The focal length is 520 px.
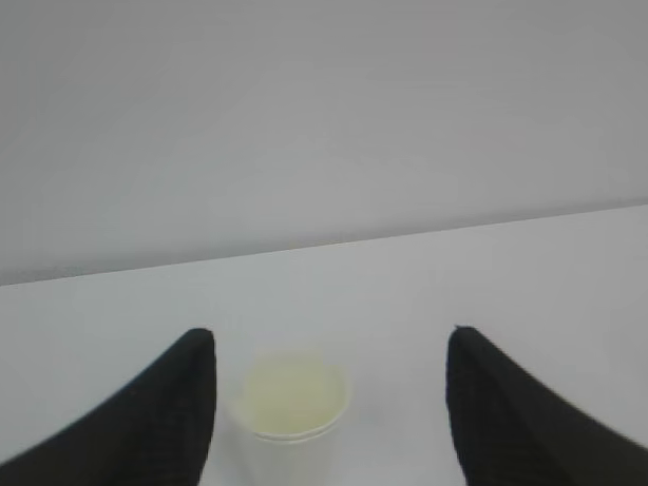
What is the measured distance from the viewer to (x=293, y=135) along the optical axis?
0.552 m

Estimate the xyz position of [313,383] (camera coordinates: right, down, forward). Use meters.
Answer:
(-0.007, 0.095, 0.355)

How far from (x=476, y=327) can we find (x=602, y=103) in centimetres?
32.4

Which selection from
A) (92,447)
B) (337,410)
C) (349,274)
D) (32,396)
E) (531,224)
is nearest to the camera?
(92,447)

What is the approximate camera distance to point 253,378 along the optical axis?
1.136ft

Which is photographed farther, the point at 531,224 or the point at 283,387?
the point at 531,224

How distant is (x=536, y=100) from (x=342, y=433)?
427mm

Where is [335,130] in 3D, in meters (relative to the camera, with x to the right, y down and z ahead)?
(0.012, -0.122, 0.558)

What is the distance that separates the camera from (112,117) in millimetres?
499

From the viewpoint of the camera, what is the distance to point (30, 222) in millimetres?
546

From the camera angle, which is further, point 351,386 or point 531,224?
point 531,224

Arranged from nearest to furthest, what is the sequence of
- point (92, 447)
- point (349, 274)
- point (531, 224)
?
point (92, 447), point (349, 274), point (531, 224)

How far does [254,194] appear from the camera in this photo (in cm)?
58.5

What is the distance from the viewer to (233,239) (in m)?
0.614

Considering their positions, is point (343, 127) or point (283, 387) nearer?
point (283, 387)

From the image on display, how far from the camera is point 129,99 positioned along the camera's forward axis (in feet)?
1.612

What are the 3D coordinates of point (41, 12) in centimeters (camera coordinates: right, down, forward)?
(-23.3, -19.1, 42.7)

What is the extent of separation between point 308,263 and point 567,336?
0.891 ft

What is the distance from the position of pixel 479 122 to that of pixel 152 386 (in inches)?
22.25

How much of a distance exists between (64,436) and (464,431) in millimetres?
74

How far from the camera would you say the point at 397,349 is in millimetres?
475

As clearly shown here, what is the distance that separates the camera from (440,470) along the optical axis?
37.3 centimetres

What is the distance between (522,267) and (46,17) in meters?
0.527
